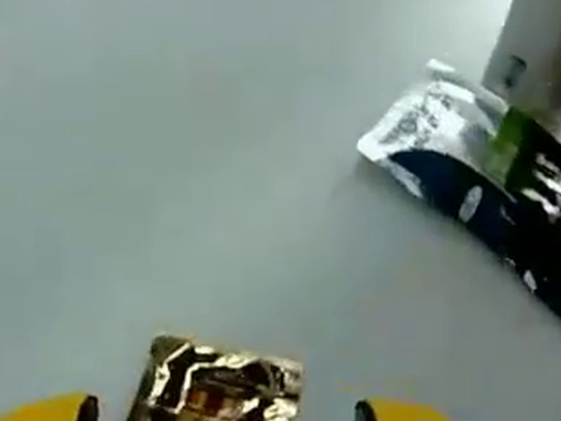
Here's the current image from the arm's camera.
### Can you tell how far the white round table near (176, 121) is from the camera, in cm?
From the lens, the white round table near (176, 121) is about 20.8 centimeters away.

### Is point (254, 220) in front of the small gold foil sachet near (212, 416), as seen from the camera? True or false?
false

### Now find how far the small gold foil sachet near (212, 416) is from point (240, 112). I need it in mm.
distance from point (240, 112) to the small gold foil sachet near (212, 416) is roughly 156 millimeters

